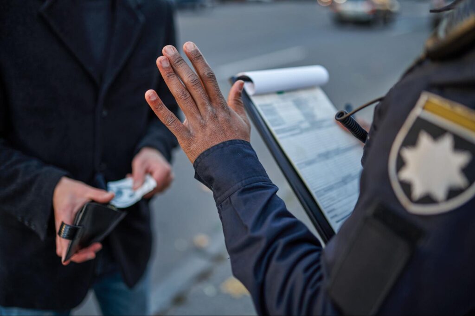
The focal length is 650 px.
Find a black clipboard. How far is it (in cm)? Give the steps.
Location: (288, 169)
Edges: (233, 78), (330, 238)
Size in the image = sqrt((330 - 233)**2 + (238 - 78)**2) = 187 px
Actual size ~ 28.2 cm
Distance from the camera = focal length * actual size / size in the image = 650 * 28.2 / 187 = 98.0 cm
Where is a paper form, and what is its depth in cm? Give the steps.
Location: (316, 148)
Edges: (283, 93), (352, 211)
Size in the image = sqrt((352 - 283)**2 + (211 - 93)**2) = 137 px
Actual size ~ 21.9 cm
Distance from the camera = focal length * actual size / size in the image = 650 * 21.9 / 137 = 103.9 cm
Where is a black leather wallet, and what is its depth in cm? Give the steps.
Location: (90, 226)
Edges: (62, 259), (116, 208)
Size in the image = sqrt((116 - 62)**2 + (259 - 208)**2) = 74 px
Actual size ~ 12.5 cm
Distance from the camera = focal length * actual size / size in the image = 650 * 12.5 / 74 = 109.8 cm
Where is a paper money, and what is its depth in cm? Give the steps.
Location: (129, 192)
Edges: (110, 202), (156, 183)
Size in the image = sqrt((156 - 110)**2 + (202 - 183)**2) = 50 px
Actual size ~ 9.4 cm
Distance from the camera = focal length * actual size / size in the image = 650 * 9.4 / 50 = 122.2 cm
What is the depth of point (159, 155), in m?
1.290
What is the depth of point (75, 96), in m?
1.159
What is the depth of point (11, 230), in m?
1.149
